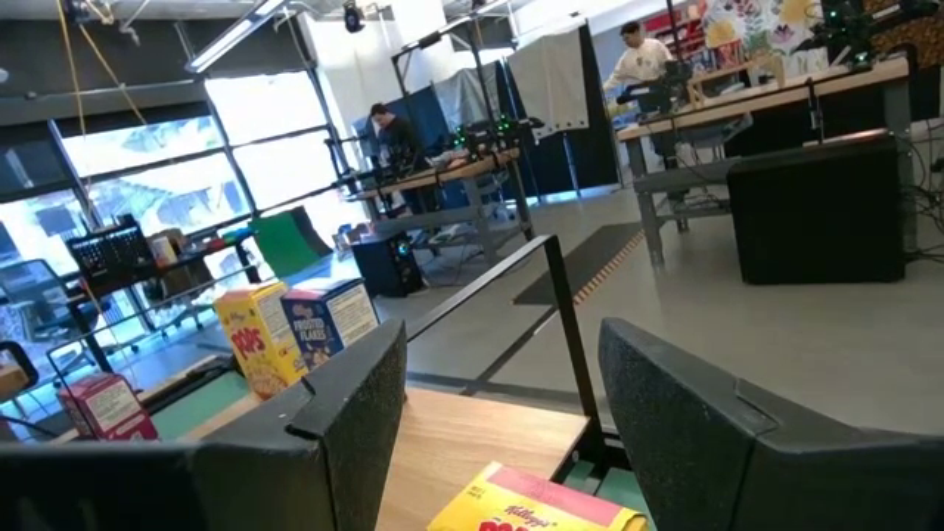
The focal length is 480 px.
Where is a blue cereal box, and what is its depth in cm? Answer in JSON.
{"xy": [326, 304], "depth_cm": 38.4}
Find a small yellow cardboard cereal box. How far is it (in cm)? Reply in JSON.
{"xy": [509, 502], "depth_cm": 18.8}
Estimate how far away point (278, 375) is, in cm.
48.5
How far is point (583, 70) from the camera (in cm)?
255.9
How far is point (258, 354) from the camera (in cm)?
49.0
